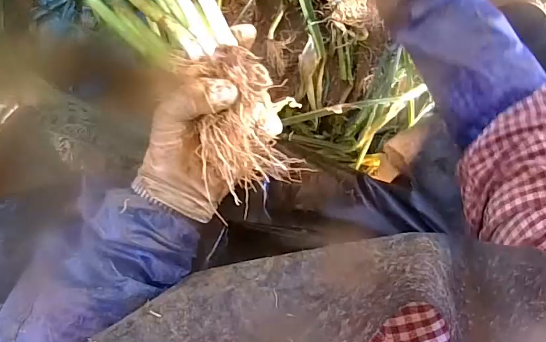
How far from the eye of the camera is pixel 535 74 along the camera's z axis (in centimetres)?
28.6

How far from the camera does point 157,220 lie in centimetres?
29.2

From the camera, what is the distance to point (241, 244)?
395 millimetres

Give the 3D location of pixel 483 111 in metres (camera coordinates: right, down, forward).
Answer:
(0.179, -0.052, 0.310)

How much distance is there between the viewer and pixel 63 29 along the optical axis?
55.6cm

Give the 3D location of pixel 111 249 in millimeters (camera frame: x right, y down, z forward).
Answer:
(-117, 56, 275)

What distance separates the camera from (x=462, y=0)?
1.051 ft

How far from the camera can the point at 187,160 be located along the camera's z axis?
29.7cm

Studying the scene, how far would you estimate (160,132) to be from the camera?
0.287 metres

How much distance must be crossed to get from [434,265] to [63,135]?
2.015 ft

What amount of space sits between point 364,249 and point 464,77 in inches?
6.95

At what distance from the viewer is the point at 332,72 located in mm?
634

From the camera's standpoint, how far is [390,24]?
14.19 inches

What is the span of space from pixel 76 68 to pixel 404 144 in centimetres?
49.6

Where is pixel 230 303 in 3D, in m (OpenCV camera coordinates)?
(-0.024, 0.078, 0.230)
